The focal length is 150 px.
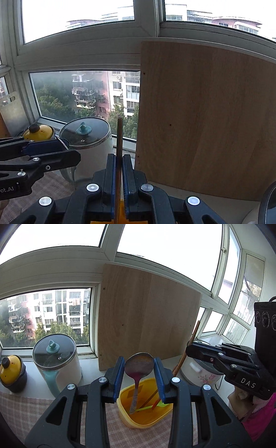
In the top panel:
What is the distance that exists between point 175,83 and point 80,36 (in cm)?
32.6

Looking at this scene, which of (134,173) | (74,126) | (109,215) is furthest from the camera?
(74,126)

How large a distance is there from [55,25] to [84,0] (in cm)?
16.4

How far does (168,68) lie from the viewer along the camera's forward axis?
0.344m

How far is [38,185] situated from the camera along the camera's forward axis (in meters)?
0.395

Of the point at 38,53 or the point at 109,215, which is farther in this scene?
the point at 38,53

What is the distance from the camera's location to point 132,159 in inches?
21.82

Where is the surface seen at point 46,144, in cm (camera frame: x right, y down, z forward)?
(-10.9, 3.9, 15.6)

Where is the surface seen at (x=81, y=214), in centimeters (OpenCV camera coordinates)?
(-2.4, 4.6, 5.3)

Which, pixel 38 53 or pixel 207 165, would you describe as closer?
pixel 207 165

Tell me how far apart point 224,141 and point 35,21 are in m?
0.828

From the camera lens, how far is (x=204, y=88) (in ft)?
1.073

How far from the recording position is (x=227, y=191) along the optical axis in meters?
0.369

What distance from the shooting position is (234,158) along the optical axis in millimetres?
338

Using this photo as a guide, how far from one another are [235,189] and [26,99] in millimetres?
1028

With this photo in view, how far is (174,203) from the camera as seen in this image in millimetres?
71

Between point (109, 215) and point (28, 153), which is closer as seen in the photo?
point (109, 215)

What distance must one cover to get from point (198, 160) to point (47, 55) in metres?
0.632

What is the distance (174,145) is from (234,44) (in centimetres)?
32.6

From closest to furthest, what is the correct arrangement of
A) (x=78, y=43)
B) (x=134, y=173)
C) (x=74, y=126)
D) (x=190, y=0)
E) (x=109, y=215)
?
(x=109, y=215) → (x=134, y=173) → (x=190, y=0) → (x=78, y=43) → (x=74, y=126)

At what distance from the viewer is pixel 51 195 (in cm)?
36.7

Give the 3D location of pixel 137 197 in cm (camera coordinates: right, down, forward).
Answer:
(0.1, 4.7, 7.4)

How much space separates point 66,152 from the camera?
137mm
